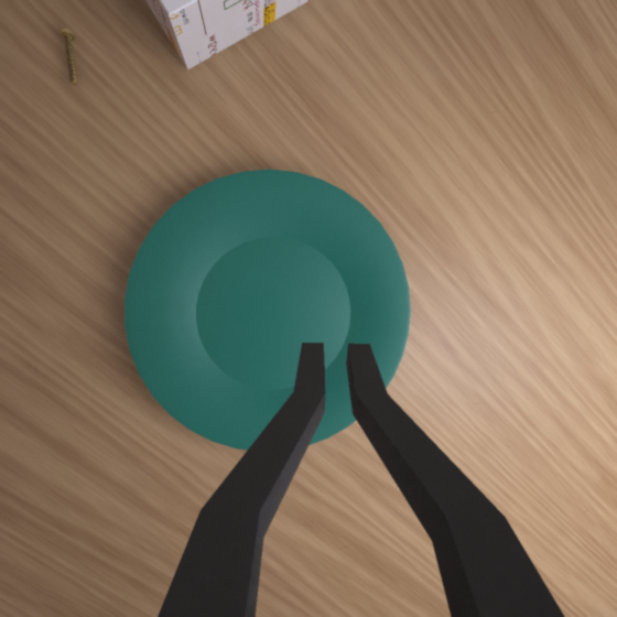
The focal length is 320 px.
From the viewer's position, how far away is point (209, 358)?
24.2 centimetres

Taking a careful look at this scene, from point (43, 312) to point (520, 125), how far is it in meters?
0.398

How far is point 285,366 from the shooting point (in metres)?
0.252

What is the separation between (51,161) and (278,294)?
0.586 ft

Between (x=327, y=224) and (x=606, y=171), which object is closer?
(x=327, y=224)

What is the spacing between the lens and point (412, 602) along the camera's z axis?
11.82 inches

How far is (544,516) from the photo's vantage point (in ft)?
1.024

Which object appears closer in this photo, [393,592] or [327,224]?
[327,224]

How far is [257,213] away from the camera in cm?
22.9

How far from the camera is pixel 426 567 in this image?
0.979ft

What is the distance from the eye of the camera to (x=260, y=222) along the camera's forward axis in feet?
0.763

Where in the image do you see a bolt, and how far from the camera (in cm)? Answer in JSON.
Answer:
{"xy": [69, 53], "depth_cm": 20.6}

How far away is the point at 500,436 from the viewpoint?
0.294 meters

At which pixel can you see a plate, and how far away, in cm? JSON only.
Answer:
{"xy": [261, 300], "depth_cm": 24.3}

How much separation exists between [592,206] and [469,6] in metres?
0.195

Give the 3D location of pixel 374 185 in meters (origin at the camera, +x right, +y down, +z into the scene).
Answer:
(0.052, -0.097, 0.250)

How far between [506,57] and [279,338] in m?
0.290

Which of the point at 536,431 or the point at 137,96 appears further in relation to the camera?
the point at 536,431

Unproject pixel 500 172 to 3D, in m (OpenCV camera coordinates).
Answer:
(0.161, -0.114, 0.265)
